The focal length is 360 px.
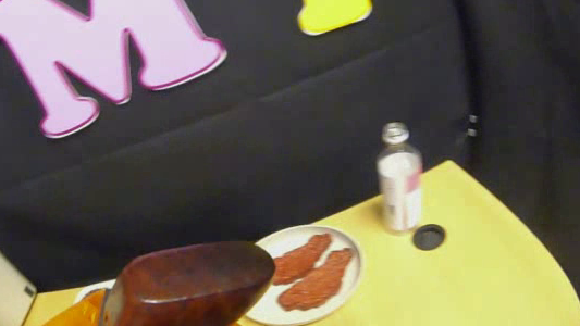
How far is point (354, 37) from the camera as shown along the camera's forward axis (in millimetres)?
668

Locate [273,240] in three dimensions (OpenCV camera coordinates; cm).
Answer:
(-2.2, 15.2, 60.7)

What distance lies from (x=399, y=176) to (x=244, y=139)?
0.315 meters

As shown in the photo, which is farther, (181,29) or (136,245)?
(136,245)

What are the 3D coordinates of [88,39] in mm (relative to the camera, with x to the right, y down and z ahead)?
(-326, -242, 487)

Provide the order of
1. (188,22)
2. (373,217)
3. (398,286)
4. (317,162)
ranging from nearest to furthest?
(398,286)
(188,22)
(373,217)
(317,162)

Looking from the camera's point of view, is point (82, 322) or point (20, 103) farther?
point (20, 103)

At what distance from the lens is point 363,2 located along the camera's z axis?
0.647 m

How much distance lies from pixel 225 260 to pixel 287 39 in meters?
0.615

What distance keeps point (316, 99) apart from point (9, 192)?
662 millimetres

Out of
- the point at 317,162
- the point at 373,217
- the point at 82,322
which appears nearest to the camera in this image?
the point at 82,322

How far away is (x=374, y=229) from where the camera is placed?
0.593 meters

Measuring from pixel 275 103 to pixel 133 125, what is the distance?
0.893 ft

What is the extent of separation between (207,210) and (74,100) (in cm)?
36.7

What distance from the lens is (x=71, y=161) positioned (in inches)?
22.08

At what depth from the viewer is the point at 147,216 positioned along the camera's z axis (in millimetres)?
669

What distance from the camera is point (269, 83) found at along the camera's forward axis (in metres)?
0.641

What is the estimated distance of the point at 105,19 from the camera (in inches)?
19.04

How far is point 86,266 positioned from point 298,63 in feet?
2.226

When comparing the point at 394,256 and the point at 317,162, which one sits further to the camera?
the point at 317,162

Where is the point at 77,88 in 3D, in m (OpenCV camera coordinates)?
(-0.364, -0.150, 0.518)

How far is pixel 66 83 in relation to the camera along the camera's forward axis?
0.504m

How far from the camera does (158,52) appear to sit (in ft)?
1.783
